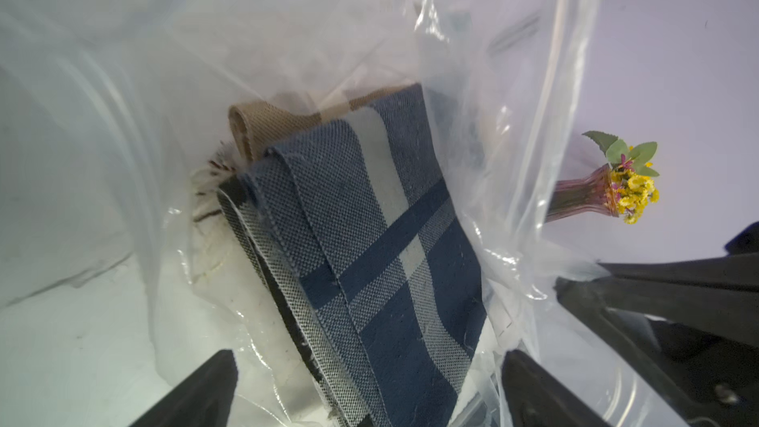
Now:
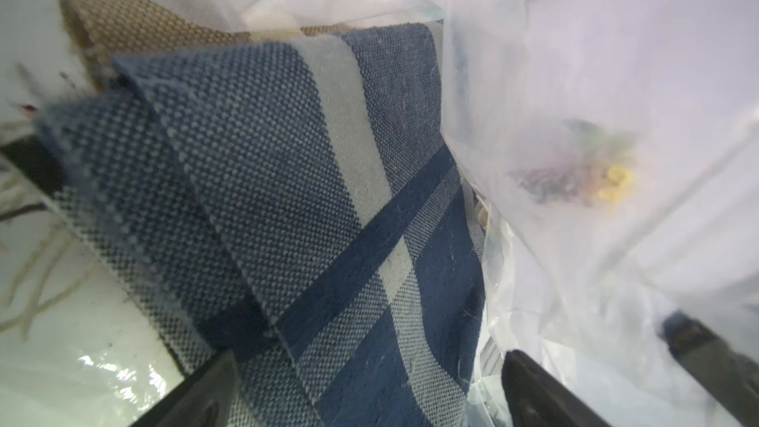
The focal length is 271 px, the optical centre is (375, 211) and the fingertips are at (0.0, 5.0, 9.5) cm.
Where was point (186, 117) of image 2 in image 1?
[300, 169]
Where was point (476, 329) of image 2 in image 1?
[482, 312]
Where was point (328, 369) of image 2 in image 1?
[366, 313]
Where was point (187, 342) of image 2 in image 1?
[294, 287]
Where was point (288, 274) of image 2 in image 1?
[345, 251]
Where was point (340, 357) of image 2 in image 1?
[374, 307]
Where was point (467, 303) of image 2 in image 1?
[476, 293]
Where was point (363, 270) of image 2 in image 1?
[388, 254]
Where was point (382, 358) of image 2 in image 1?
[402, 316]
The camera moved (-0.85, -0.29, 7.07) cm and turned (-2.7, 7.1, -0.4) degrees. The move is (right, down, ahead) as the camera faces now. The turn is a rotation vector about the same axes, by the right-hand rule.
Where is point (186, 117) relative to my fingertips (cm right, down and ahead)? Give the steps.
In image 1: (300, 169)
Lens distortion: small
With the camera's turn undone = (300, 169) rotated by (2.7, -7.1, 0.4) degrees = (262, 153)
Parallax in x = 262 - 186 = 76 px
Pixels from centre = 262 - 375 = -113 px
Depth = (focal length * move right - pixels from centre * move ahead) / parallax = (271 * (-0.85) - (-113) * 7.07) / 76 = (-230.35 - (-798.91)) / 76 = 568.56 / 76 = 7.5 cm
Right of the camera ≈ -5.2 cm
Down from the camera ≈ -2.4 cm
Offset = (right, down, depth) - fingertips = (-5.2, -2.4, 7.5) - (0.0, 5.0, 9.5) = (-5.2, -7.4, -2.0) cm
Would closing now pinch that exact spot? no
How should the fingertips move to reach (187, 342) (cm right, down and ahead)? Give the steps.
In image 1: (294, 287)
Lens distortion: small
With the camera's turn undone = (294, 287) rotated by (2.7, -7.1, 0.4) degrees = (257, 276)
Parallax in x = 257 - 187 = 70 px
Pixels from centre = 257 - 375 = -118 px
Depth = (focal length * move right - pixels from centre * move ahead) / parallax = (271 * (-0.85) - (-118) * 7.07) / 70 = (-230.35 - (-834.26)) / 70 = 603.91 / 70 = 8.6 cm
Right of the camera ≈ -6.0 cm
Down from the camera ≈ 3.9 cm
Offset = (right, down, depth) - fingertips = (-6.0, 3.9, 8.6) - (0.0, 5.0, 9.5) = (-6.0, -1.1, -0.9) cm
Would closing now pinch that exact spot? no
